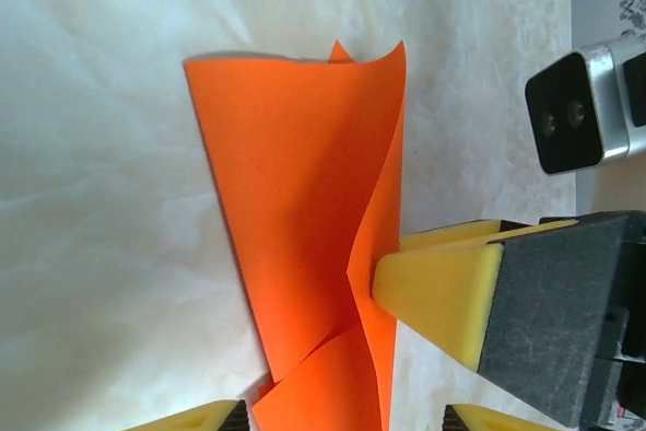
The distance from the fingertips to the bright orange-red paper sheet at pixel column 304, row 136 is 9.5 cm.
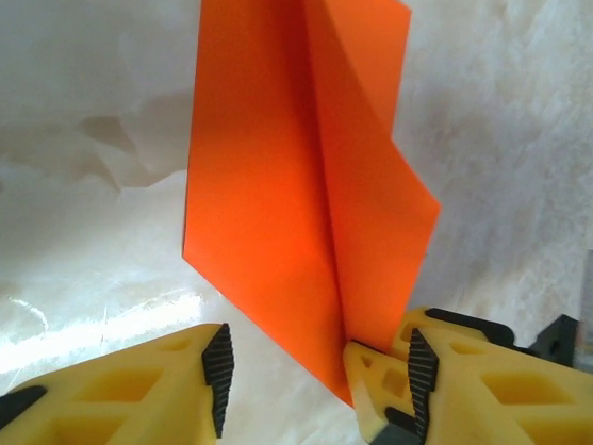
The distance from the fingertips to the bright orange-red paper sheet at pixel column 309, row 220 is 7.9 cm.
